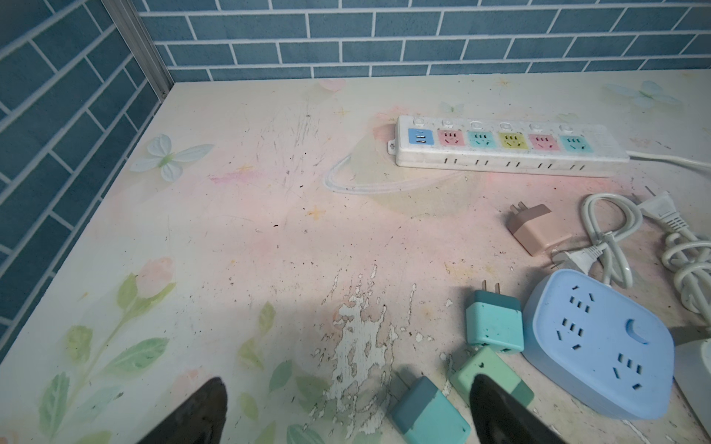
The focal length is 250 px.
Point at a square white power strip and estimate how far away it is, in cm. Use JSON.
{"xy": [445, 144], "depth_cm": 33.9}
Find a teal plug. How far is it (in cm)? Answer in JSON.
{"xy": [494, 321], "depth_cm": 21.8}
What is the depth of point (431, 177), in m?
0.348
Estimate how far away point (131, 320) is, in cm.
25.1
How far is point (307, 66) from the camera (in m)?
0.515
